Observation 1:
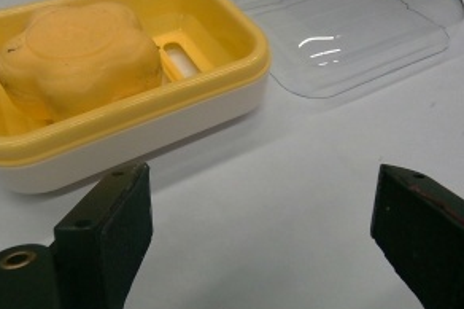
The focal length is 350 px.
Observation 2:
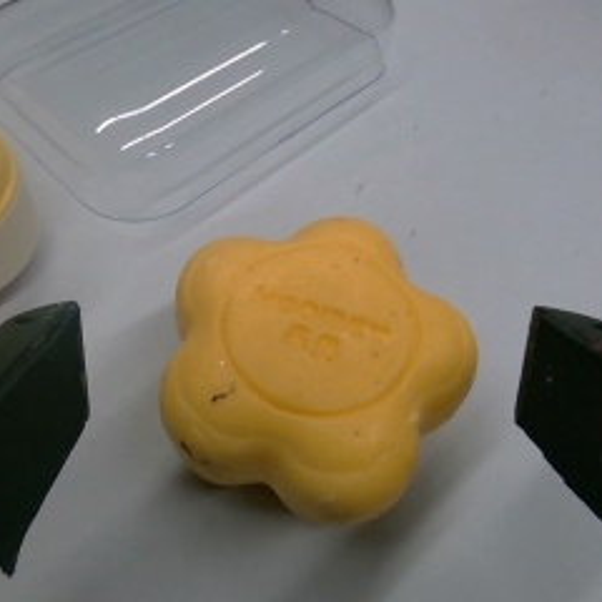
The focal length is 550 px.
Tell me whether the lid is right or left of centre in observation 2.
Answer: Left
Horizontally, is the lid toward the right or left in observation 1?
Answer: Right
